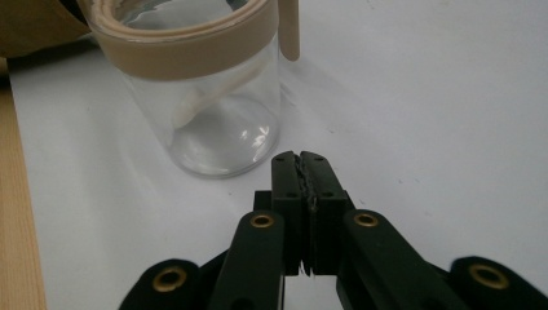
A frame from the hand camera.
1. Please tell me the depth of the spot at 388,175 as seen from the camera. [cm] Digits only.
16.6
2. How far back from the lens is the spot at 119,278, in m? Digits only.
0.140
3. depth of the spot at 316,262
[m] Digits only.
0.076
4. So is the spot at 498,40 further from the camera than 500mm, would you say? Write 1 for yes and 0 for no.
0
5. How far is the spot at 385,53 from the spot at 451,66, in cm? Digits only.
5.1
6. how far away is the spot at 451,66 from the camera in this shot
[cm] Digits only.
21.8
